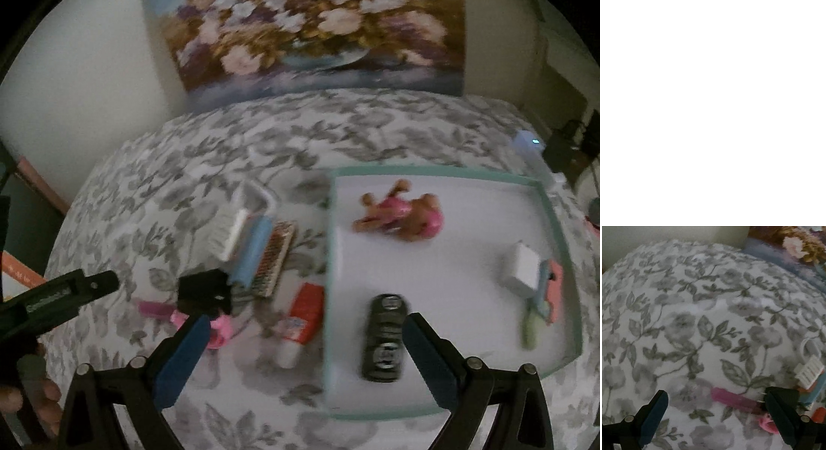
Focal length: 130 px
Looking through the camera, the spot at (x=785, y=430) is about 62 mm away.
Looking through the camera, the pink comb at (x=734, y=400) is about 172 mm away.
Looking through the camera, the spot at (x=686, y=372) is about 197 mm away.
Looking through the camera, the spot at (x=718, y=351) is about 214 mm away.
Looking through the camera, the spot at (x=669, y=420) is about 161 mm away.
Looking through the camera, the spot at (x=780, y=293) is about 288 mm away.
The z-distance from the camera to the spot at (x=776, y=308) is 261 mm.
